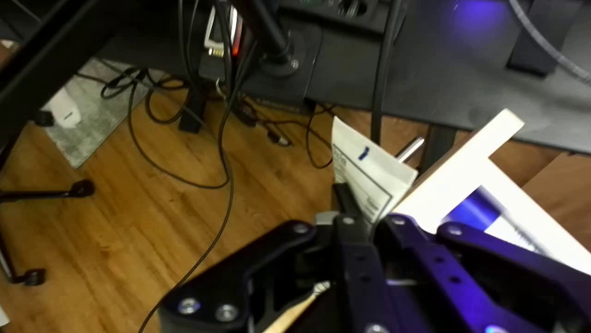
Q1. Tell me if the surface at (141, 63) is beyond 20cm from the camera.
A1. Yes

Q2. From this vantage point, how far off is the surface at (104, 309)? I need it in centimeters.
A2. I'd say 127.2cm.

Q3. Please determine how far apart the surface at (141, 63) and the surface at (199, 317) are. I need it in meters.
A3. 0.438m or so.

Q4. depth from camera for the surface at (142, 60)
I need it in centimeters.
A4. The depth is 44.1cm.

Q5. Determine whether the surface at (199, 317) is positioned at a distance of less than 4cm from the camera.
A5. No

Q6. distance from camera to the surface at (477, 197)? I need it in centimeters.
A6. Approximately 30.6cm.

